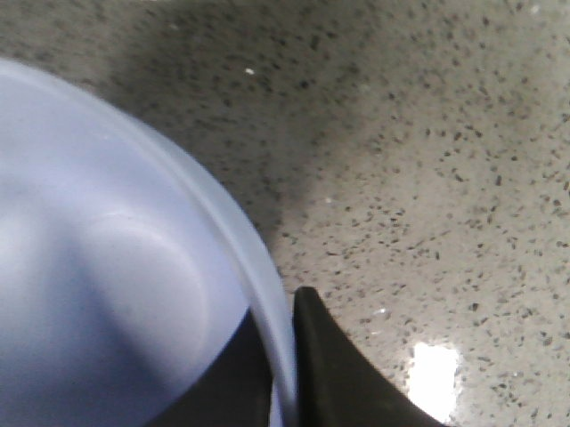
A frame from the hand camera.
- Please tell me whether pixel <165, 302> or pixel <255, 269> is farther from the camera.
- Pixel <165, 302>
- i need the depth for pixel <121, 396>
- 16.2cm
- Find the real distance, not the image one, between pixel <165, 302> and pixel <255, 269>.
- 7.3cm
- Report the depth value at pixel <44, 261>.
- 16.5cm
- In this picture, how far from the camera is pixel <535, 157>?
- 14.8cm
